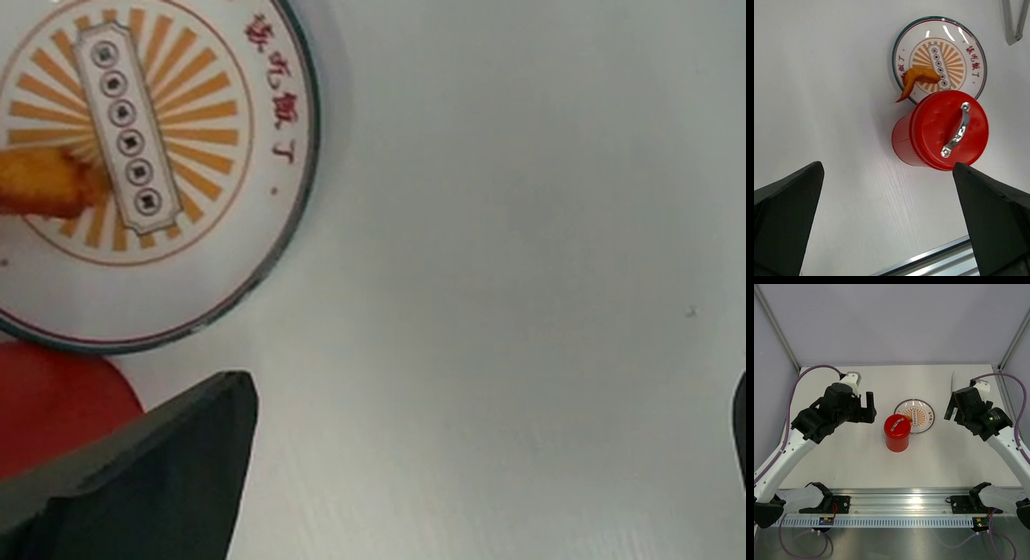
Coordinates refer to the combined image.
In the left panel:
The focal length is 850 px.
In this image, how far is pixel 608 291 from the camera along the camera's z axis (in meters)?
0.36

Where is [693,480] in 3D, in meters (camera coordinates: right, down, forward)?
(0.140, 0.088, 0.355)

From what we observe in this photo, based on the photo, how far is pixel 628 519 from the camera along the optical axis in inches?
14.22

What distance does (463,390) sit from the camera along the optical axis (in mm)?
377

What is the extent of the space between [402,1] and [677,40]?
4.84 inches

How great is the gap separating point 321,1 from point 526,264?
0.15m

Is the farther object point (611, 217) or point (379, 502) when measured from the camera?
point (379, 502)

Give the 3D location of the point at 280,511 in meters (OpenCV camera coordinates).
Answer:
(-0.041, 0.106, 0.396)

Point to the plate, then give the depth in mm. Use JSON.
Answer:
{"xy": [234, 242], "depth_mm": 392}

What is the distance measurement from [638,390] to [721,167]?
10.4 cm

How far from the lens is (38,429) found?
13.50 inches

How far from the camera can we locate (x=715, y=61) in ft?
1.15

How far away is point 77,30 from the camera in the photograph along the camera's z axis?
40.9cm

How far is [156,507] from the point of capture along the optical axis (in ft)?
0.37

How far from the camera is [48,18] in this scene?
409mm

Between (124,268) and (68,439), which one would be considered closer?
(68,439)

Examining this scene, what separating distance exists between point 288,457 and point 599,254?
168 millimetres
